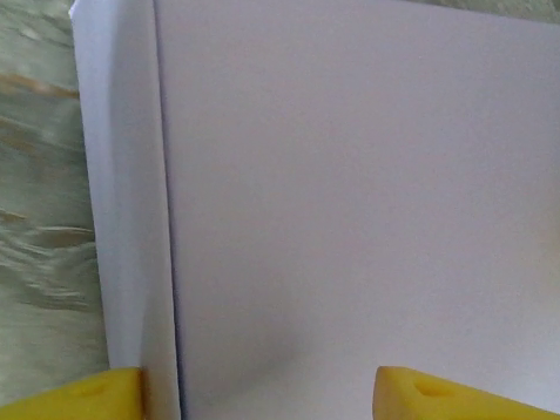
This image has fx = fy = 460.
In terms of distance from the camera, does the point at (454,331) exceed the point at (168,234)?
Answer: yes
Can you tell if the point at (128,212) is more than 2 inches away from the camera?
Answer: yes
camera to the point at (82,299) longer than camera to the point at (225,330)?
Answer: yes
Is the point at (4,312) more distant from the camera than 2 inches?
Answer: yes
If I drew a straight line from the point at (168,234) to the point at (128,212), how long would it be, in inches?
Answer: It's about 0.5 inches.
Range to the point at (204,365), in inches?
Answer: The camera is 3.4 inches from the point at (204,365).
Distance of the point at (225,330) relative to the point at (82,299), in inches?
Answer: Close to 2.0 inches.
